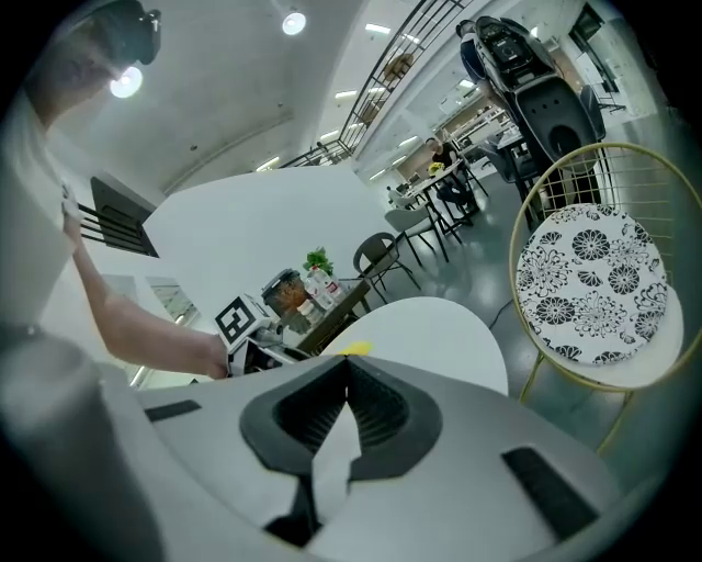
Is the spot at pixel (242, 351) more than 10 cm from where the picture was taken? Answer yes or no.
Yes
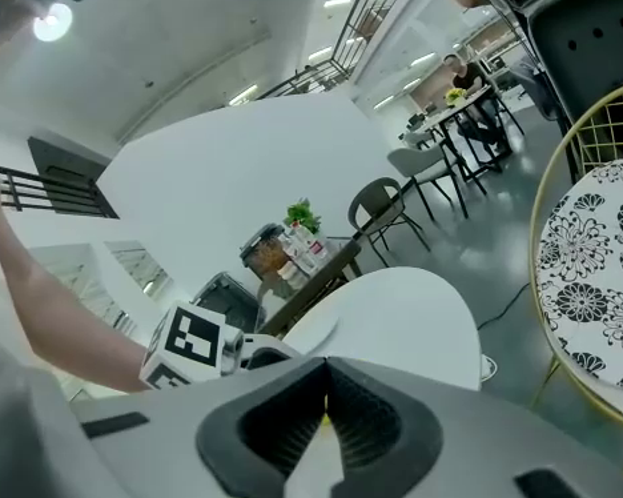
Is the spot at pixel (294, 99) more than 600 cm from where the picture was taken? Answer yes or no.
No
